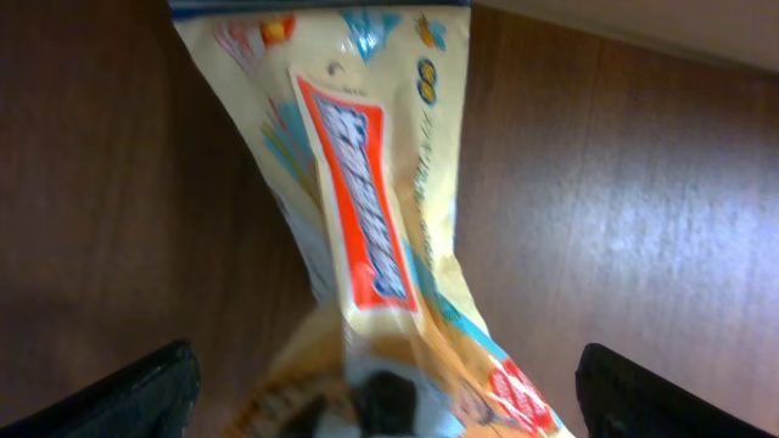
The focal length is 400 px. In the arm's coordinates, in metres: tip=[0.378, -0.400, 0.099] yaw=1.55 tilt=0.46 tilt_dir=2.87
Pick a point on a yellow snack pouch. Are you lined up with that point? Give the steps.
Yellow snack pouch: pixel (334, 74)
Going straight down, the gripper lands at: (362, 290)
Gap right in the picture ≈ -0.014 m
Gap up in the picture ≈ 0.085 m
Picture right, in the arm's axes = (cos(yaw), sin(yaw)) = (cos(1.55), sin(1.55)) = (0.021, 1.000)
Picture up, in the arm's axes = (-sin(yaw), cos(yaw)) = (-1.000, 0.021)
Move = gap right × picture right + gap up × picture up = -0.014 × (0.021, 1.000) + 0.085 × (-1.000, 0.021) = (-0.085, -0.012) m
Goal = tip + move = (0.378, -0.400) + (-0.085, -0.012) = (0.293, -0.412) m
Distance to move = √((-0.085)² + (-0.012)²) = 0.086 m
Lined up (within 0.02 m)? 0.086 ≥ 0.02, so no
